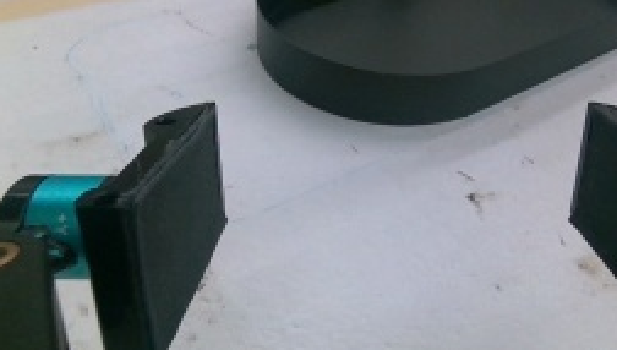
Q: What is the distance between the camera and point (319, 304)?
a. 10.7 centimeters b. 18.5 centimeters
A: b.
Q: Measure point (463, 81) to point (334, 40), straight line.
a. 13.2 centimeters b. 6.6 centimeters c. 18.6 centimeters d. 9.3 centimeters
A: d.
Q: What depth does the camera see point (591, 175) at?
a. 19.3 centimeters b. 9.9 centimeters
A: b.
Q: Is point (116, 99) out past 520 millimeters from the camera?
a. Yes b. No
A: b.
